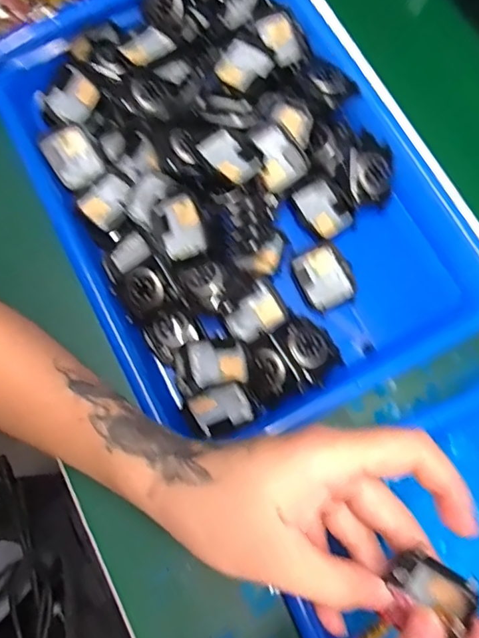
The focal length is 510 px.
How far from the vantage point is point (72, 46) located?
0.377 meters

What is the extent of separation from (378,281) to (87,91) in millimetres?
252

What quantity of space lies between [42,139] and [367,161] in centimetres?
23.2

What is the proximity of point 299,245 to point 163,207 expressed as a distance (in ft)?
0.324

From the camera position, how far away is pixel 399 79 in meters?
0.887

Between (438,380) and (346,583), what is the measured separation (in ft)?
0.574

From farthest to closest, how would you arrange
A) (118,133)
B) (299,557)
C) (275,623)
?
(118,133) → (275,623) → (299,557)

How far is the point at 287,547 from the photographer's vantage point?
0.221 m

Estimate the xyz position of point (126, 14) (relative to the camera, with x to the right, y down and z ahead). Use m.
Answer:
(-0.085, -0.229, 0.382)

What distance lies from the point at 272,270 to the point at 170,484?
0.176 meters

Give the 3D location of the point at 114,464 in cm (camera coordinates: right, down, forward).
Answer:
(-6.0, 7.0, 24.6)

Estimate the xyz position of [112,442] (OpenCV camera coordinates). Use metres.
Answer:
(-0.062, 0.061, 0.251)

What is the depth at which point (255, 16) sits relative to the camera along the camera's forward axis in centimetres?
37.2

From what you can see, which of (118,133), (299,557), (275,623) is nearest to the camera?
(299,557)

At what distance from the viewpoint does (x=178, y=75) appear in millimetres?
371

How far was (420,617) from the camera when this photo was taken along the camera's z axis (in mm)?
230

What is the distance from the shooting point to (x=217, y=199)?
33.5 cm

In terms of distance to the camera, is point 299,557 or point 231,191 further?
point 231,191

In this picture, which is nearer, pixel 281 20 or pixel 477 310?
pixel 477 310

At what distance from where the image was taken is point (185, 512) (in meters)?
0.229

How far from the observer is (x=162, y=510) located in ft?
0.768

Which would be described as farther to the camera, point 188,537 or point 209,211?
point 209,211

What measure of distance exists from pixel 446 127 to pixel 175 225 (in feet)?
2.455
